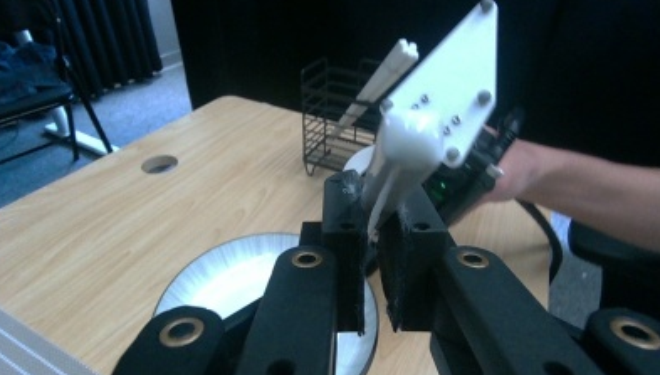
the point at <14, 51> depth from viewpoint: 1.18 metres.
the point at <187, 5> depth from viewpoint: 1.36 metres.
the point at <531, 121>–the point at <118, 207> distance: 1.22 metres.
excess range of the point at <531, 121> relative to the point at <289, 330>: 1.14 metres.
